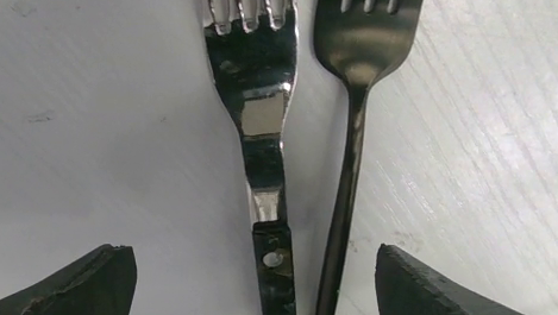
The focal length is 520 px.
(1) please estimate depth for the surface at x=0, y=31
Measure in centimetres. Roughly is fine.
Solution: Roughly 13 cm.
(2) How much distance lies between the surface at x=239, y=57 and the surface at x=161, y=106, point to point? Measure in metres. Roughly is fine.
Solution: I get 0.03 m.
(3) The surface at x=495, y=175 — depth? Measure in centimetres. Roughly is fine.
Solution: Estimated at 17 cm.
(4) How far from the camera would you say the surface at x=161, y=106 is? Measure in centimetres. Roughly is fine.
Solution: Maybe 15 cm.
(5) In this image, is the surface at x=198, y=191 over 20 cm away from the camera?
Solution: No
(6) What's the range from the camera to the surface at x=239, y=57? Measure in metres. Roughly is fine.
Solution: Maybe 0.14 m.
